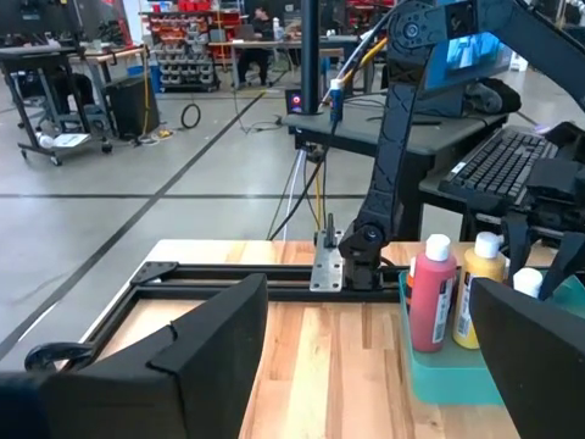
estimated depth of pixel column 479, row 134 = 95.1 cm.
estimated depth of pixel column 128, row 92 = 415.1 cm.
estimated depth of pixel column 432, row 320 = 48.3 cm.
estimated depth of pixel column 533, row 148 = 90.7 cm.
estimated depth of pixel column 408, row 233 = 90.6 cm.
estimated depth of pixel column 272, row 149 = 380.7 cm.
